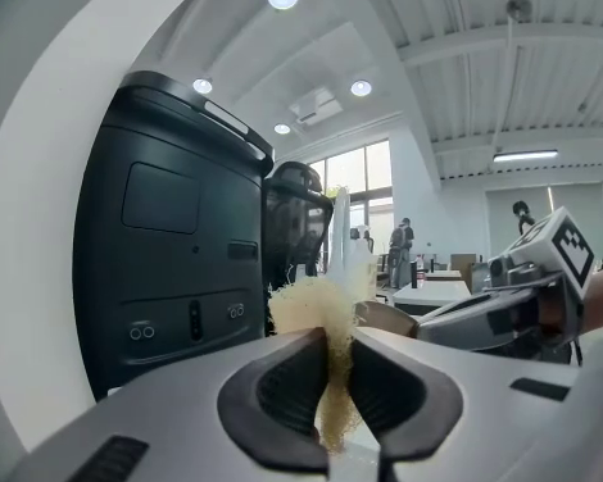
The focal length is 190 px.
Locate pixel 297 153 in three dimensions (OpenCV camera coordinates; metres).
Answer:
(-0.194, -2.771, 5.794)

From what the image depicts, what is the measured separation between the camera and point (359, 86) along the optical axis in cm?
340.8

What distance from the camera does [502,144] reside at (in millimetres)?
1838

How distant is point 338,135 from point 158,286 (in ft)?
17.777

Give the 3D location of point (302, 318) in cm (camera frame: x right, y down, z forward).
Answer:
(0.0, 4.3, 10.4)

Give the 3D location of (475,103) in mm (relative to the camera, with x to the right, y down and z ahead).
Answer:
(2066, -1718, 1450)

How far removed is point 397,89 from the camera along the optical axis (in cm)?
146.6

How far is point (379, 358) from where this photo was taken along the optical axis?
0.235 ft

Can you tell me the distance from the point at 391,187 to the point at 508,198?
266.7 centimetres

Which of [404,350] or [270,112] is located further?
[270,112]

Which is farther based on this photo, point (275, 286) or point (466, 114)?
point (466, 114)

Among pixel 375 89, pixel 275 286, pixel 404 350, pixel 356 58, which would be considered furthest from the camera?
pixel 375 89

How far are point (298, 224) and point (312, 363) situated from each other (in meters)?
0.812

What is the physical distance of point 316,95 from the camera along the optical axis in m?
4.005

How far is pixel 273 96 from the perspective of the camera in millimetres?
4218

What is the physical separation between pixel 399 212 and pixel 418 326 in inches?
177.66

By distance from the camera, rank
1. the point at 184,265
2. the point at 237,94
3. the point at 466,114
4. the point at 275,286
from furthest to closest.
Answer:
the point at 237,94 > the point at 466,114 > the point at 275,286 > the point at 184,265

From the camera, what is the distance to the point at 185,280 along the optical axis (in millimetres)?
381

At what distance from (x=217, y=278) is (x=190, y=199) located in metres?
0.190

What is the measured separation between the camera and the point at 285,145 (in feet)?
18.935

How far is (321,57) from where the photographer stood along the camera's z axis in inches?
113.62

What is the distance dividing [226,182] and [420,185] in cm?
444.5
